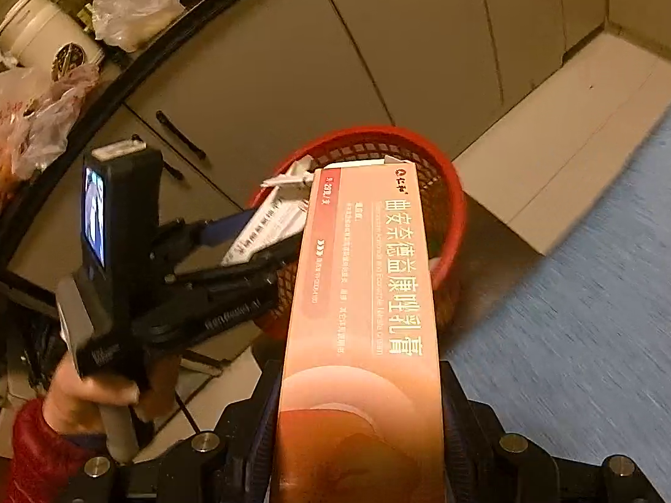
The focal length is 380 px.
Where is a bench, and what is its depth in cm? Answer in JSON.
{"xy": [669, 278], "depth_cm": 12.9}
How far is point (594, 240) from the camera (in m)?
0.15
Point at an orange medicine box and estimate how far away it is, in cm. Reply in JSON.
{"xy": [362, 401], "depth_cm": 9.8}
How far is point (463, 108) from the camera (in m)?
0.95
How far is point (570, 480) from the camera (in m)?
0.06
